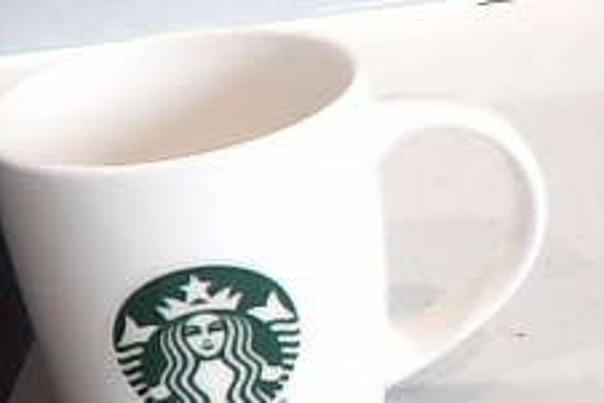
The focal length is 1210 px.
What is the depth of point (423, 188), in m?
0.412
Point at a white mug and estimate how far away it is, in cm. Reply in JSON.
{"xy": [183, 182], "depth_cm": 23.3}
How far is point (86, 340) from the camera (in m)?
0.256
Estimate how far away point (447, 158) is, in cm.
43.1
